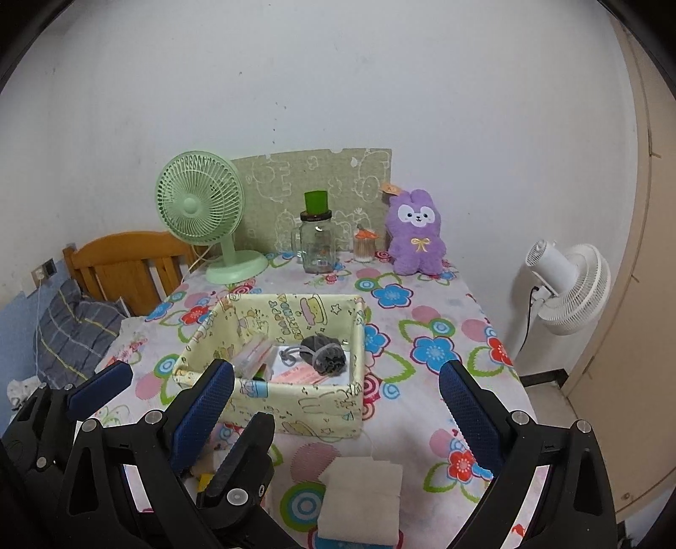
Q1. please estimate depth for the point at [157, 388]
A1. It's 31.4 cm away.

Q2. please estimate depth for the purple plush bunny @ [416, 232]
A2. It's 56.6 cm away.

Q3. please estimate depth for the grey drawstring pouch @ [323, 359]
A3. It's 30.9 cm away.

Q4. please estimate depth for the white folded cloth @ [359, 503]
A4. It's 17.5 cm away.

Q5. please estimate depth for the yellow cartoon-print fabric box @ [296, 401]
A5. It's 21.9 cm away.

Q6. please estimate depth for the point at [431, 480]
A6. It's 20.3 cm away.

